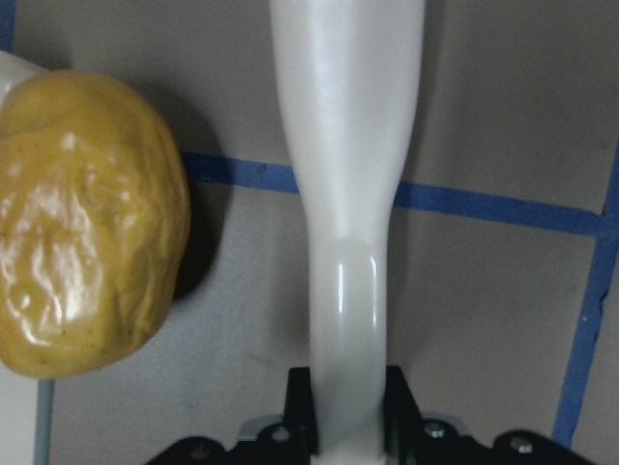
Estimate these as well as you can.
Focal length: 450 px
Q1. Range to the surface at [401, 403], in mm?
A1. About 131 millimeters

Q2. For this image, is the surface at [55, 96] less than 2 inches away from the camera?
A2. No

